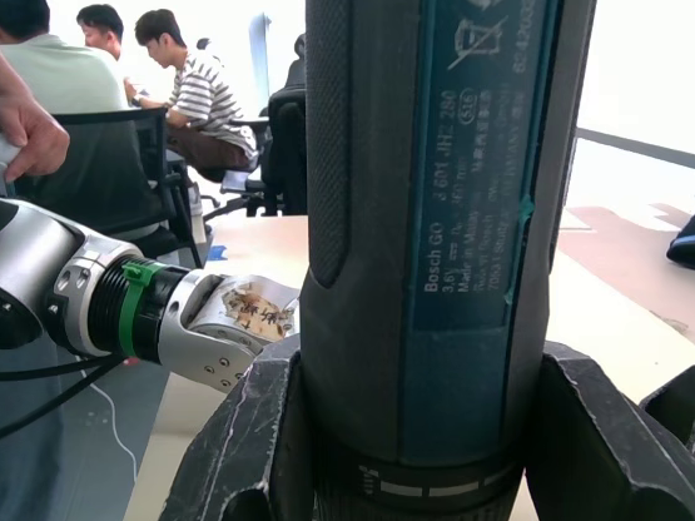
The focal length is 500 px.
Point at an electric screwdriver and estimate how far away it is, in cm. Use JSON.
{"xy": [443, 104], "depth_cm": 5.5}
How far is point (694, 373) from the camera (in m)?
0.110
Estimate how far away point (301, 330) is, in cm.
7.4
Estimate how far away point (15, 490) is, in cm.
72.6
